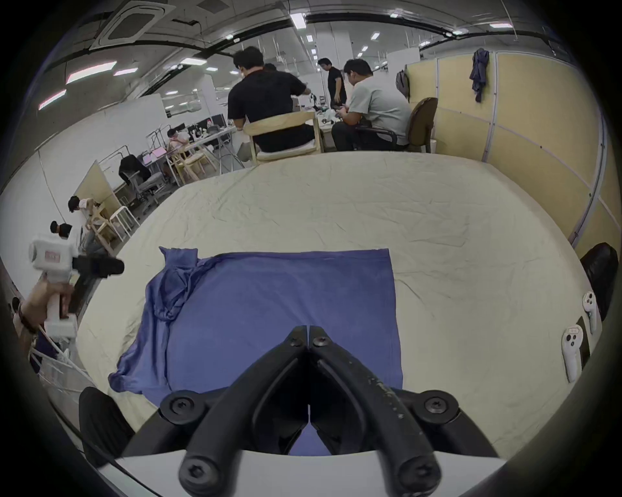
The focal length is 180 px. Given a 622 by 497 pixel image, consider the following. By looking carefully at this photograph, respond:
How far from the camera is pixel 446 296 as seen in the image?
252mm

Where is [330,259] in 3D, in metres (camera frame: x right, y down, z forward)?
(0.037, 0.020, 0.353)

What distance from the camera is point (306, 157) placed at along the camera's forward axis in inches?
32.85

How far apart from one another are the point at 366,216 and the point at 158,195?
3.860 m

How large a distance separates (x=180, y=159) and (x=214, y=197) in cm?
287.6

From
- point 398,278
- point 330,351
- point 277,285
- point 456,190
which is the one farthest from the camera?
point 456,190

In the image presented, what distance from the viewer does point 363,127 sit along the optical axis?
1049mm

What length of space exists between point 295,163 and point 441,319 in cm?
82.1

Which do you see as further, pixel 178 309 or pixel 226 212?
pixel 226 212

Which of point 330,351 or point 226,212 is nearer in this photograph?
point 330,351

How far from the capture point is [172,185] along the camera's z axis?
10.135 ft

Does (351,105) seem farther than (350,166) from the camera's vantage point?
Yes

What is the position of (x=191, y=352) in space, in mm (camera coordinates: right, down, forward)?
(-215, 185, 250)

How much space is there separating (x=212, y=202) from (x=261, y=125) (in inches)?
26.70

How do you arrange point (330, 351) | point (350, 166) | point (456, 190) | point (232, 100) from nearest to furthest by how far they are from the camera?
point (330, 351)
point (456, 190)
point (350, 166)
point (232, 100)

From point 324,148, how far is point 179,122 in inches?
272.66

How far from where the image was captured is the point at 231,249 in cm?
42.9

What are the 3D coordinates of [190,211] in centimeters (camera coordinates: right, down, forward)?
(-51.4, -16.1, 66.1)

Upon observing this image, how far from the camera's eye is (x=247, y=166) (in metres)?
1.829

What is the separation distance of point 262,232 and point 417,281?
0.366 m

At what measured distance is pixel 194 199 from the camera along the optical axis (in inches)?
29.30

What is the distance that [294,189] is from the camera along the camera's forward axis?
599 mm

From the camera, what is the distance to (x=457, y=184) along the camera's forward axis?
497mm
